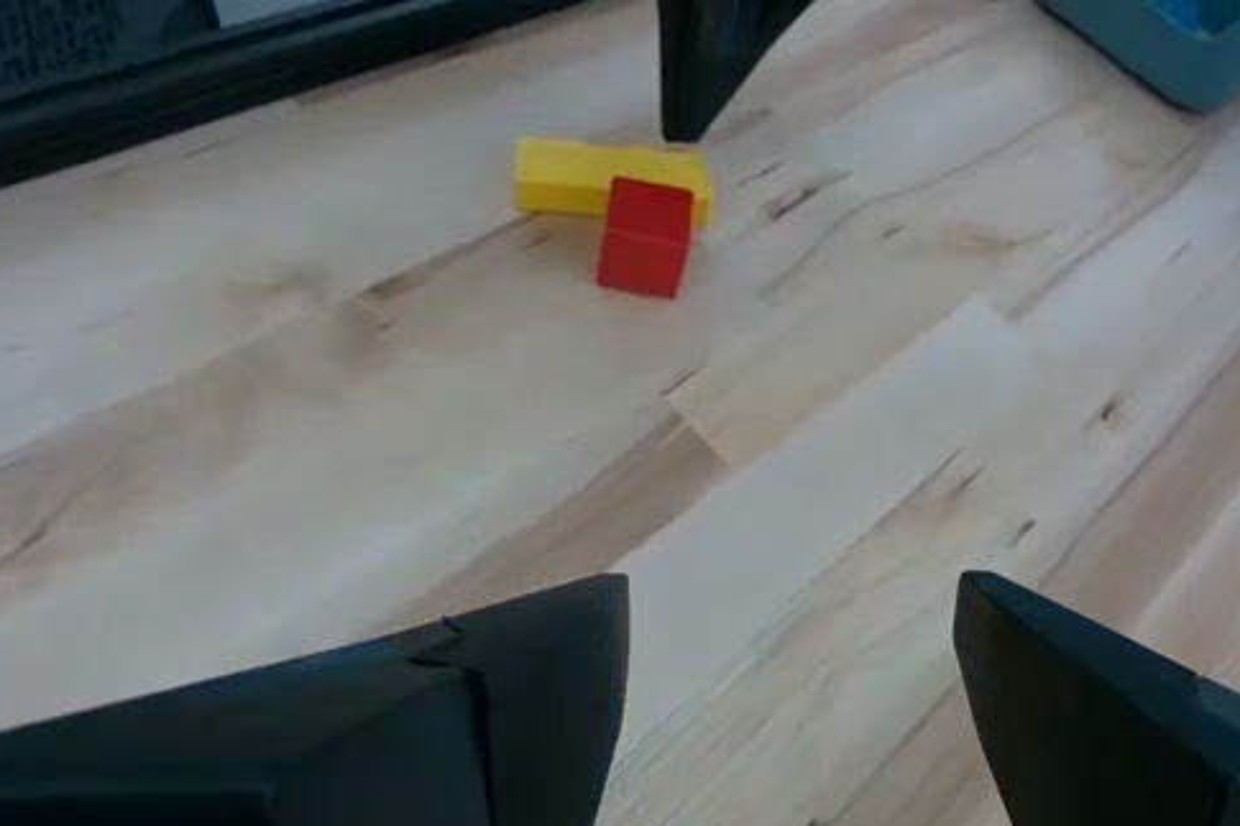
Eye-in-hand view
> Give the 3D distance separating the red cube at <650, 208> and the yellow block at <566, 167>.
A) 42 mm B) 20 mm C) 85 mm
A) 42 mm
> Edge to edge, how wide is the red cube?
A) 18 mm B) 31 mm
B) 31 mm
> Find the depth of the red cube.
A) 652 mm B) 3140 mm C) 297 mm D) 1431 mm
C) 297 mm
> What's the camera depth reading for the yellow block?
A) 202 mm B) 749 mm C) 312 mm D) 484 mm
C) 312 mm
